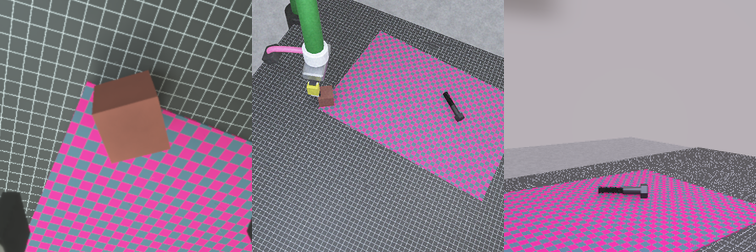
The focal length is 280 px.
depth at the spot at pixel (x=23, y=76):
20.2 cm
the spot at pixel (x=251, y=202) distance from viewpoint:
29.1 cm
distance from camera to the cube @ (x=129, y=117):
17.6 cm
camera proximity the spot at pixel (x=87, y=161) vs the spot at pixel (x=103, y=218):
the spot at pixel (x=87, y=161)
